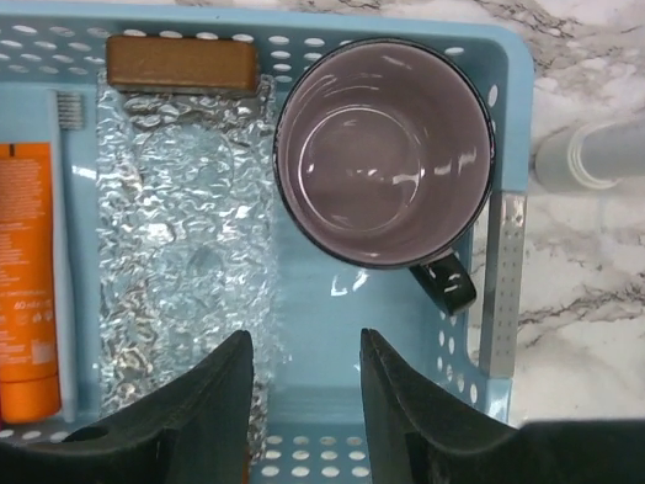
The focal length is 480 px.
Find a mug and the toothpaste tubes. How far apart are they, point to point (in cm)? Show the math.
Mug: at (383, 150), depth ≈ 26.6 cm
Toothpaste tubes: at (15, 282), depth ≈ 25.0 cm
Offset in the image plane ≈ 20.7 cm
Depth offset = 26.6 - 25.0 = 1.6 cm
Straight-line distance = √(offset in the image plane² + depth offset²) = √(20.7² + 1.6²) = 20.8 cm
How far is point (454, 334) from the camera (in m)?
0.25
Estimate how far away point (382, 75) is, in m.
0.19
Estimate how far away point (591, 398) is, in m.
0.30
